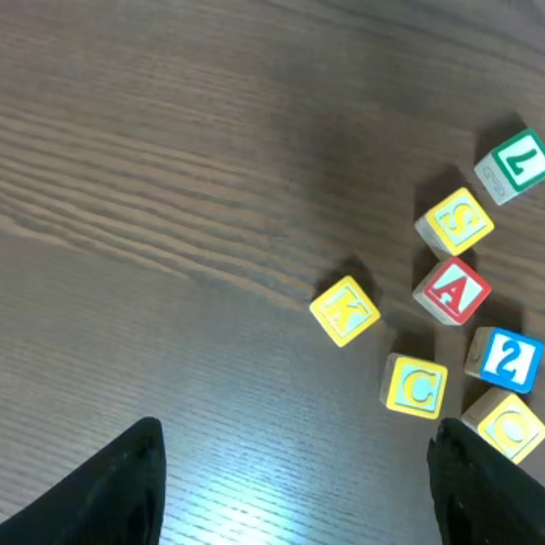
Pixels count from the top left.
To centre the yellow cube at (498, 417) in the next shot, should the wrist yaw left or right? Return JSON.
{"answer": "right"}
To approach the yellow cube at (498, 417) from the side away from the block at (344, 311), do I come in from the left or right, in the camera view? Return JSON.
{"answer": "right"}
